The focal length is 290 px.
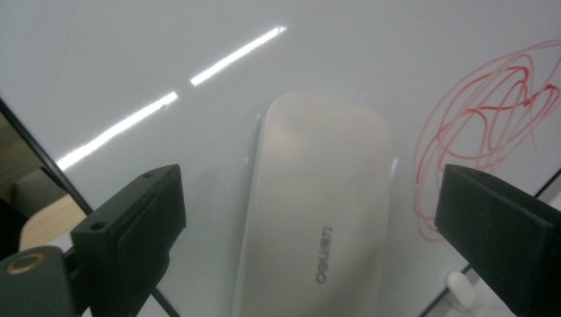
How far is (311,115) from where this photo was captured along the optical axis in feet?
0.45

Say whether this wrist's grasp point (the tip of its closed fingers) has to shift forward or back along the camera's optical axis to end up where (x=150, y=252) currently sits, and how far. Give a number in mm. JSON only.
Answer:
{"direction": "back", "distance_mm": 41}

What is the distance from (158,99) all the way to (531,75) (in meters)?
0.23

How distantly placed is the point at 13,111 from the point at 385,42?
178mm

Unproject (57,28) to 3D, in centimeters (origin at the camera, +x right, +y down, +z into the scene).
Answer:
(-9.2, -5.4, 11.8)

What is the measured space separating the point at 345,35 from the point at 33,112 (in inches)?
5.86

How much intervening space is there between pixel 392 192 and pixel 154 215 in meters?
0.13

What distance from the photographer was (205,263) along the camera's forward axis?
13.2 cm

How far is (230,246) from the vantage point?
0.443 feet

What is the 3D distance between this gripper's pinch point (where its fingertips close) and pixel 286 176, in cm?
1.9

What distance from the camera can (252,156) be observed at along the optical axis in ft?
0.46

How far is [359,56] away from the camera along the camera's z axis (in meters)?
0.16

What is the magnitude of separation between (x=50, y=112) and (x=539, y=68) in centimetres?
28.6

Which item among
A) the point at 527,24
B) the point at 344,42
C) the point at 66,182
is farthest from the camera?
the point at 527,24

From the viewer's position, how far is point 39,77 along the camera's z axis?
0.380ft

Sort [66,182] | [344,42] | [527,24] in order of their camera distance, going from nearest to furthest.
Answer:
[66,182] < [344,42] < [527,24]

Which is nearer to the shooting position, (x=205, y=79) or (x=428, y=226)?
(x=205, y=79)

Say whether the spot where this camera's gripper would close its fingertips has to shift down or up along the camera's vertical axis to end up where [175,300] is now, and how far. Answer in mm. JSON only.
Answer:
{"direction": "down", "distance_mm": 56}

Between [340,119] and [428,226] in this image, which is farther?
[428,226]

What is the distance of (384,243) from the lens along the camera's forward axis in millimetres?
147

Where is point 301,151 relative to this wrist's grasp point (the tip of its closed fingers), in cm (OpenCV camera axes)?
(0.0, -1.1, 2.1)

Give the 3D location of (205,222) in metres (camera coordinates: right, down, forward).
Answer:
(-0.035, 0.029, 0.132)

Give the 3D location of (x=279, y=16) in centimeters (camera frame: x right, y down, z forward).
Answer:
(0.0, -7.2, 14.5)

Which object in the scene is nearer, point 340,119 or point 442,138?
point 340,119

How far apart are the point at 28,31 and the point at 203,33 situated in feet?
0.22

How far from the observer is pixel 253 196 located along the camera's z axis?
0.426 ft

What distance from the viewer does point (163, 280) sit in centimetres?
12.6
